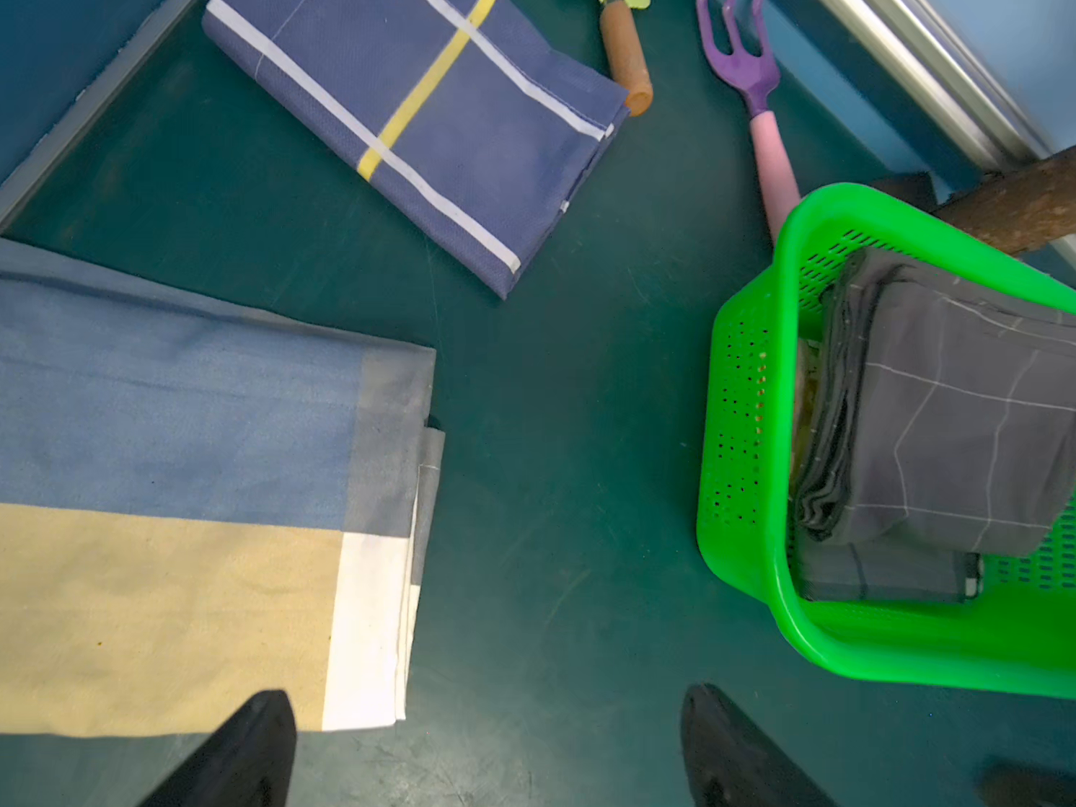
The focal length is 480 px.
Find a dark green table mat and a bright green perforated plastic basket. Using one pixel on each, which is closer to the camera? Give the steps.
Dark green table mat: at (555, 476), depth ≈ 30.8 cm
Bright green perforated plastic basket: at (930, 671), depth ≈ 25.7 cm
Depths: 25.7 < 30.8
Answer: bright green perforated plastic basket
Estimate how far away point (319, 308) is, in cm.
27.5
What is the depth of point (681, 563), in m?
0.329
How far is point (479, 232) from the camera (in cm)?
29.0
